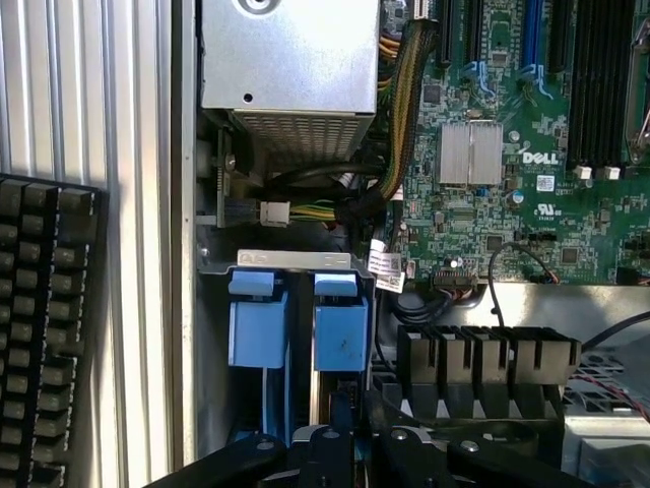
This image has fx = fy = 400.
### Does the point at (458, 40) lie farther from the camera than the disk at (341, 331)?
yes

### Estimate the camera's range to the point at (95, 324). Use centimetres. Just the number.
31.0

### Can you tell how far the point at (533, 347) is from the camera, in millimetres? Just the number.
223

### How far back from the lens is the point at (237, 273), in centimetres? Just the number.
15.6

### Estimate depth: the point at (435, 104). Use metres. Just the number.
0.282

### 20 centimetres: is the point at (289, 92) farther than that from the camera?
no

